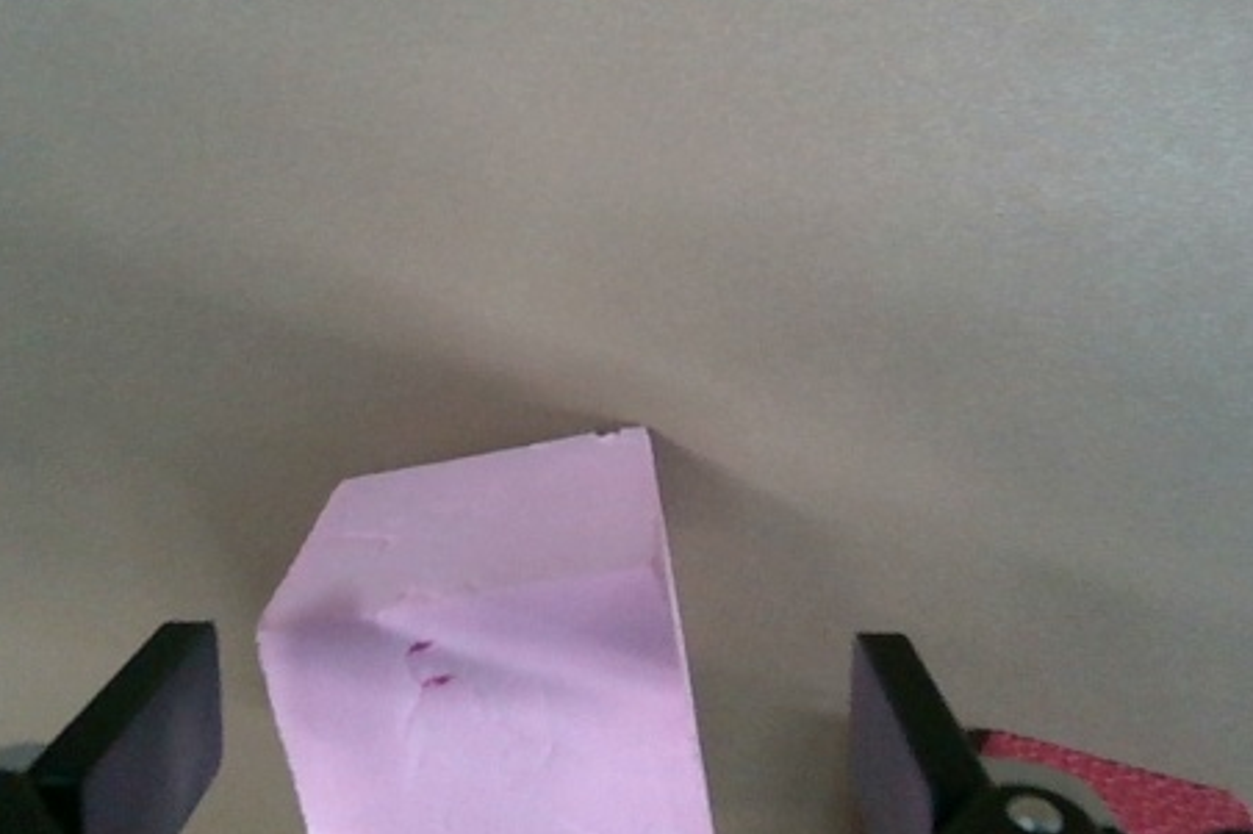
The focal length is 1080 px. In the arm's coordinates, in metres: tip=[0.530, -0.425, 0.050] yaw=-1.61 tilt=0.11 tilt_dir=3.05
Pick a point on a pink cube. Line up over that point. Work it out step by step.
Pink cube: pixel (494, 702)
Spot straight below the gripper: (537, 686)
Error right in the image ≈ -0.005 m
Error up in the image ≈ 0.002 m
Image right, in the arm's axes = (cos(yaw), sin(yaw)) = (cos(-1.61), sin(-1.61)) = (-0.039, -0.999)
Image up, in the arm's axes = (-sin(yaw), cos(yaw)) = (0.999, -0.039)
Move = error right × image right + error up × image up = -0.005 × (-0.039, -0.999) + 0.002 × (0.999, -0.039) = (0.002, 0.005) m
Goal = tip + move = (0.530, -0.425) + (0.002, 0.005) = (0.532, -0.420) m
Length of the move = √(0.002² + 0.005²) = 0.005 m
Lined up to begin with (within 0.02 m)? 0.005 < 0.02, so yes
